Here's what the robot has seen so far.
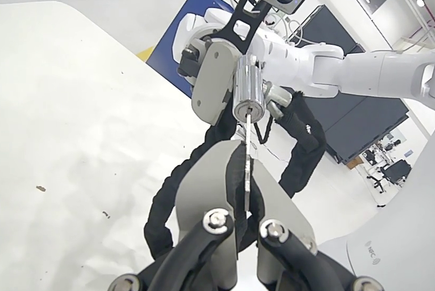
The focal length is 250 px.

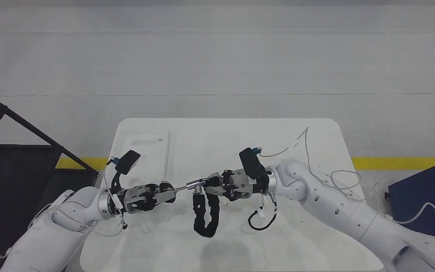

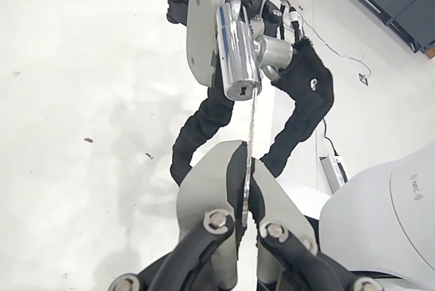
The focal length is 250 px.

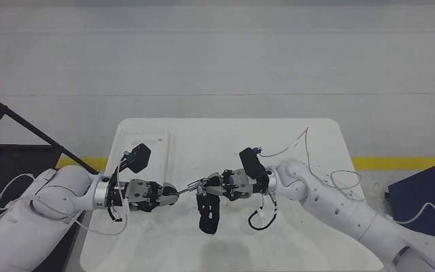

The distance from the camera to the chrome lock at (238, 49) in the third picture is 12.3 cm.
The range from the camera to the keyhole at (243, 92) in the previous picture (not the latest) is 12.9 cm.
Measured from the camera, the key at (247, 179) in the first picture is 11.8 cm away.
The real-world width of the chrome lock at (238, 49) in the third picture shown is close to 1.9 cm.
